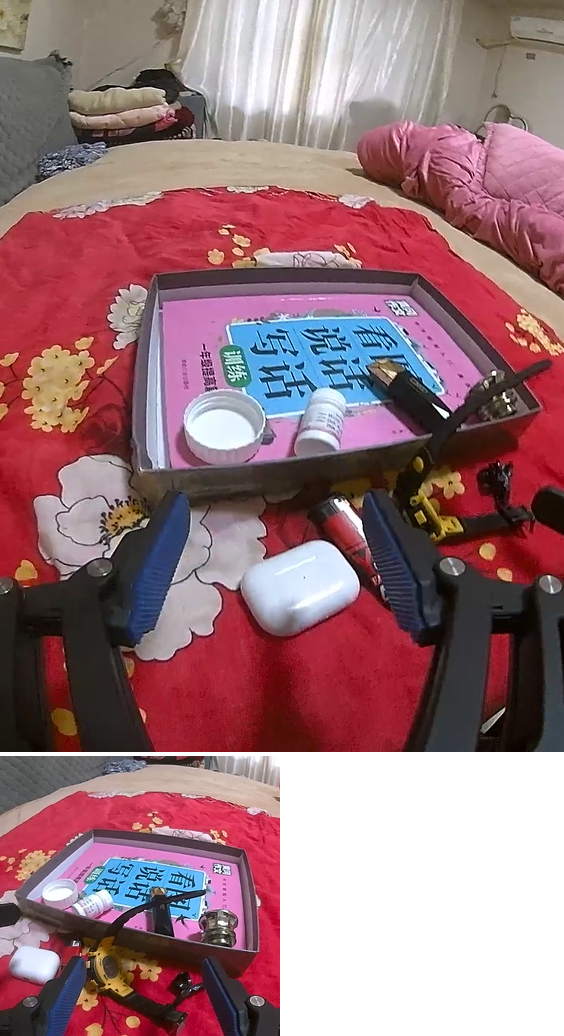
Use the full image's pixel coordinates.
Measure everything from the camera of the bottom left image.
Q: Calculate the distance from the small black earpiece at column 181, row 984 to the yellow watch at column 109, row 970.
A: around 7.1 centimeters
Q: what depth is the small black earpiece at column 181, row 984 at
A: around 18.0 centimeters
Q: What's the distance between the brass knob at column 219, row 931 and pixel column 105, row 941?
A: around 10.9 centimeters
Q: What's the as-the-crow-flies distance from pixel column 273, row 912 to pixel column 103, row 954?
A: around 23.8 centimeters
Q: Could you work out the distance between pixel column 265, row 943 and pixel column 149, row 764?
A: around 180.6 centimeters
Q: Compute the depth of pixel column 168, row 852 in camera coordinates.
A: around 37.7 centimeters
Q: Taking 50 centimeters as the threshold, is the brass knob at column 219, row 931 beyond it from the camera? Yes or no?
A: no
